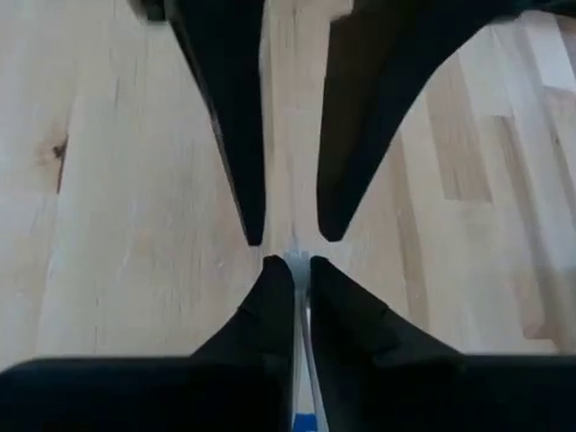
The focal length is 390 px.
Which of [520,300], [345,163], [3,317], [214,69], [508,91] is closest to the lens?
[214,69]

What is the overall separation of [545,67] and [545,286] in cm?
22.1

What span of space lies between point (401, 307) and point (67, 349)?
20.0 centimetres

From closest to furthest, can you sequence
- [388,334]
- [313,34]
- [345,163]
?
[388,334] → [345,163] → [313,34]

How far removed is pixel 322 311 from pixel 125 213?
0.179 metres

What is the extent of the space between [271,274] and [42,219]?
0.181 meters

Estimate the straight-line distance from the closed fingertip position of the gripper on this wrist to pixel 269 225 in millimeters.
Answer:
143

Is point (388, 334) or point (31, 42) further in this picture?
point (31, 42)

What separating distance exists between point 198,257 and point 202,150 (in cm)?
7.2

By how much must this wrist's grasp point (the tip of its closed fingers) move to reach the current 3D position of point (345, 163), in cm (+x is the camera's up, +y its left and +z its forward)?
(3.4, -1.4, 0.7)

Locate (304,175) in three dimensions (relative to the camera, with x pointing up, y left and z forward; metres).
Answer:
(0.028, -0.011, 0.271)

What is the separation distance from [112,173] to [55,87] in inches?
2.77

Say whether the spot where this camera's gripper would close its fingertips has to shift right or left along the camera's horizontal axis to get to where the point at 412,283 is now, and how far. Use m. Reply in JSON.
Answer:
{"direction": "right", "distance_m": 0.080}

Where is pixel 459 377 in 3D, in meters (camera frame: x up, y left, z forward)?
(-0.015, -0.016, 0.038)

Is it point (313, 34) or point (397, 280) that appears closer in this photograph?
point (397, 280)

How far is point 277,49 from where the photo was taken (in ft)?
0.987

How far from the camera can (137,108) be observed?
250 mm

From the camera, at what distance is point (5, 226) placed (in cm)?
20.5

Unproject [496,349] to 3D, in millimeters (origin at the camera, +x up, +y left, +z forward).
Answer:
(-90, -140, 271)

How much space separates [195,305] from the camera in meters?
0.222

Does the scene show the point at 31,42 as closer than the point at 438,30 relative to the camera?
No

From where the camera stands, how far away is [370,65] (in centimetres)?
10.9

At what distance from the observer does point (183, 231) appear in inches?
9.20

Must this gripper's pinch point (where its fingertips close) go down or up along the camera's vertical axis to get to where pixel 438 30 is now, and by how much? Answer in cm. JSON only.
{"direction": "up", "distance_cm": 6.4}

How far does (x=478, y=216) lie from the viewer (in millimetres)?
304

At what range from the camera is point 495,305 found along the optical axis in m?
0.283

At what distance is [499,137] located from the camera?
33.9 centimetres
